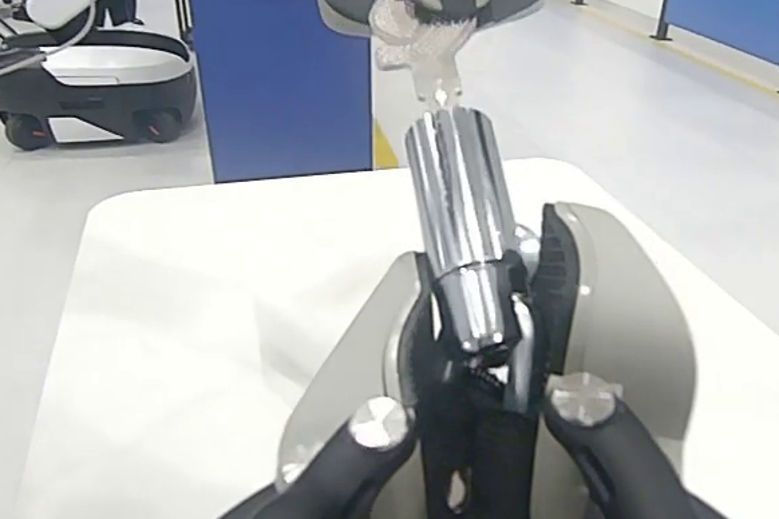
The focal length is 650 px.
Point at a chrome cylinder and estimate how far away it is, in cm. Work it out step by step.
Pixel: (450, 150)
Edges: (424, 239), (514, 221)
Size in pixels = sqrt((514 - 424)^2 + (239 - 221)^2) = 92 px
Physical size: about 1.6 cm
Depth = focal length * physical size / size in pixels = 650 * 1.6 / 92 = 11.3 cm
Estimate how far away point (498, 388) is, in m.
0.105
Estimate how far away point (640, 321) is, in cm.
8.9
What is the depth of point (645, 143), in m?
2.917
